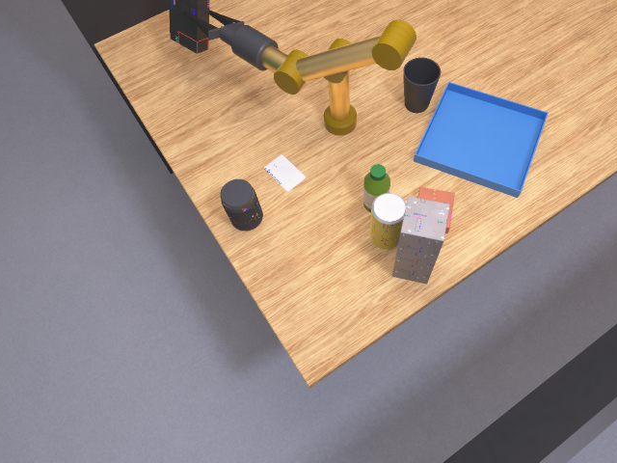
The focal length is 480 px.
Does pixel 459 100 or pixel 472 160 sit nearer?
pixel 472 160

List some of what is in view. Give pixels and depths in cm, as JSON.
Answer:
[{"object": "cup", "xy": [420, 75], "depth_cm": 109.7}, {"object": "tray", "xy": [482, 139], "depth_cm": 107.2}, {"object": "can", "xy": [387, 220], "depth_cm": 87.2}, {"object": "bottle", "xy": [375, 184], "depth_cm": 93.0}]

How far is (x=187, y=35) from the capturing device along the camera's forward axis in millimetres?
1089

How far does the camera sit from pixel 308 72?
92.2cm

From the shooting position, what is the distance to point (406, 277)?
93.5 cm

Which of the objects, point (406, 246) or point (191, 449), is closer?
point (406, 246)

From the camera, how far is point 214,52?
49.67 inches

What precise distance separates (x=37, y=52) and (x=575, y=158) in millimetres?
2236

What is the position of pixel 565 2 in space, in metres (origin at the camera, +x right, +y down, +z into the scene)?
(0.682, -0.606, 1.241)

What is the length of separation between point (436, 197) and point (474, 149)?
172 mm

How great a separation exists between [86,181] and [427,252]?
1.515m

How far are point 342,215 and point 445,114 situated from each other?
1.170 ft

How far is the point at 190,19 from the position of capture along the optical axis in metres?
1.059

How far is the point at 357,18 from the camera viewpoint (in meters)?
1.275

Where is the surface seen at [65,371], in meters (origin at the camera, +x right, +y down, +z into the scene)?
(-0.765, 0.443, 1.568)

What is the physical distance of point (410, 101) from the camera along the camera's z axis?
3.585 ft

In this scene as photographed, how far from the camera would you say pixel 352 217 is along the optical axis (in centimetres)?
101.8
